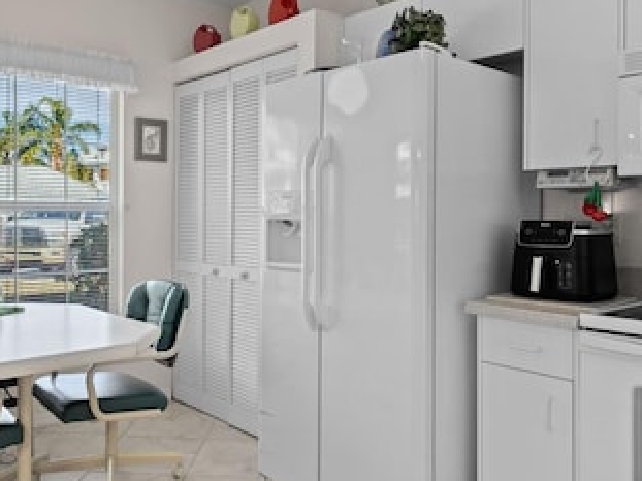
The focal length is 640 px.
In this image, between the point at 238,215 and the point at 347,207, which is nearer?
the point at 347,207

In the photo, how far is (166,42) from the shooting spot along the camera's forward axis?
4.01 metres

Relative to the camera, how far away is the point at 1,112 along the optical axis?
134 inches

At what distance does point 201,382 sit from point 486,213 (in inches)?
88.4

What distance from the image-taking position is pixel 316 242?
2550 mm

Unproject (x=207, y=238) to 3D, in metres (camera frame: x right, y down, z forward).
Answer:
(-0.71, -0.02, 3.88)

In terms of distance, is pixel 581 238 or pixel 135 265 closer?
pixel 581 238

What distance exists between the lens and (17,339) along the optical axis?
2.24 m

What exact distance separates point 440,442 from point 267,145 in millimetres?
1390

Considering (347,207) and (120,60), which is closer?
(347,207)

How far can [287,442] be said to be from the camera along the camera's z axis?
277 centimetres

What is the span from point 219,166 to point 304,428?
172 centimetres

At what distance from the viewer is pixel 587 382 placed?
203 centimetres

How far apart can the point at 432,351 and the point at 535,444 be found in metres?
0.43

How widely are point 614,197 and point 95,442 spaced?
271 centimetres

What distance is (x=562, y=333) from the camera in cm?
211

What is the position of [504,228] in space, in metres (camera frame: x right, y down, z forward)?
(0.71, -0.06, 2.58)

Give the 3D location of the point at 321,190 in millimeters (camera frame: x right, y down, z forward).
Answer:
(-7, -202, 2538)

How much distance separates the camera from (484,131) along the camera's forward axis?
2.45 metres

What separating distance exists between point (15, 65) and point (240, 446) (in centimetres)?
241

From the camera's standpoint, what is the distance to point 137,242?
3936 millimetres
